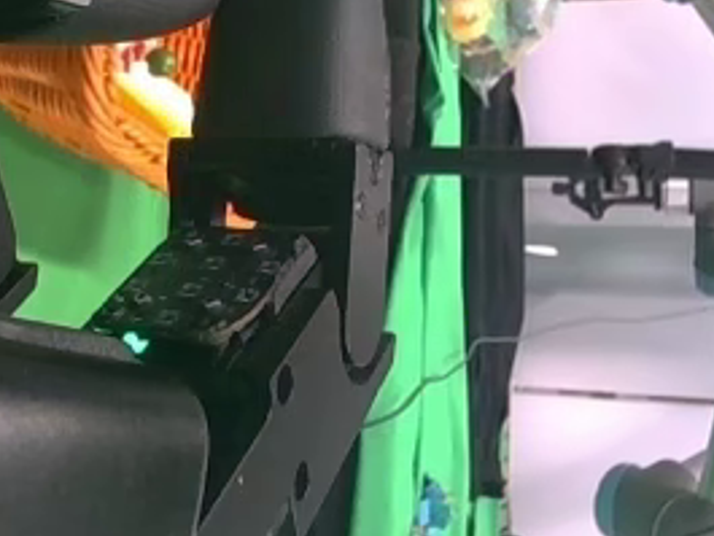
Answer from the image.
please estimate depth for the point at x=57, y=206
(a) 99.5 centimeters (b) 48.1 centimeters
b
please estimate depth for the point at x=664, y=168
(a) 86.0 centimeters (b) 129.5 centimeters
a
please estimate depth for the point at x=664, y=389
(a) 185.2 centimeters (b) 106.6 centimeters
a
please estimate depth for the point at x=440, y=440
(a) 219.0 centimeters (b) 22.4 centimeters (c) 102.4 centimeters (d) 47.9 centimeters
c
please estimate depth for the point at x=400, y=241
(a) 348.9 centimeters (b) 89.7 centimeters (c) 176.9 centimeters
b
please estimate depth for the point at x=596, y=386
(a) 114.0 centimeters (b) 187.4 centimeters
b
